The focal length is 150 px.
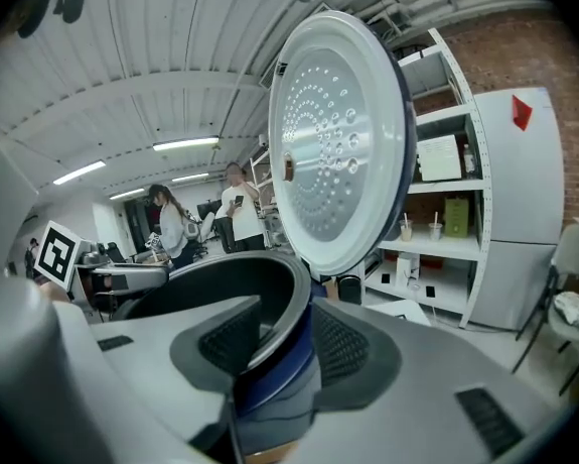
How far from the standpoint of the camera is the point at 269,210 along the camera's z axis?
251.2 centimetres

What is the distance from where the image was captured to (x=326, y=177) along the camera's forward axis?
13.0 cm

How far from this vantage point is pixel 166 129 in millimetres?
1938

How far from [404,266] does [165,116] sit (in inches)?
142.21

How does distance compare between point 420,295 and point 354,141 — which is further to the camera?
point 420,295

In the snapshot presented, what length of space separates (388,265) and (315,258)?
5.491ft

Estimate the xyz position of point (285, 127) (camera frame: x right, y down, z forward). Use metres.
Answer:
(-0.005, -0.155, 0.197)

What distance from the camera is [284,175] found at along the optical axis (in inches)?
8.81

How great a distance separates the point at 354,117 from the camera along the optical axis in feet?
0.269

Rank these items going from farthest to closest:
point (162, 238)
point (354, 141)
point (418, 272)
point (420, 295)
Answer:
point (162, 238), point (418, 272), point (420, 295), point (354, 141)

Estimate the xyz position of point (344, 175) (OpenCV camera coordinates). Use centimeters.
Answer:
(4.2, -4.3, 10.7)

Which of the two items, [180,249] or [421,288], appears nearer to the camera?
[421,288]

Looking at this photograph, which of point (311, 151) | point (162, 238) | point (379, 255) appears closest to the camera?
point (311, 151)

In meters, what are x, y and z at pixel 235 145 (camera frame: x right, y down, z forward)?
(-1.493, -2.361, 3.656)

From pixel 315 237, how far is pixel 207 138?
9.921ft

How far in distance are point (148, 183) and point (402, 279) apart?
6.353 meters

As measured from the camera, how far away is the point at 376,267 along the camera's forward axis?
4.868 ft

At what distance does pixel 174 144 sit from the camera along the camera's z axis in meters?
1.985

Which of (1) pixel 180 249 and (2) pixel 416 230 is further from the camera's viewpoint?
(1) pixel 180 249

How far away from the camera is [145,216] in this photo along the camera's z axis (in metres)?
4.085

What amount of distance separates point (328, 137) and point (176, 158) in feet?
15.592

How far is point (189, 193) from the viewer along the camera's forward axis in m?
4.596

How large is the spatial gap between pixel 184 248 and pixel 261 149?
301.9 cm
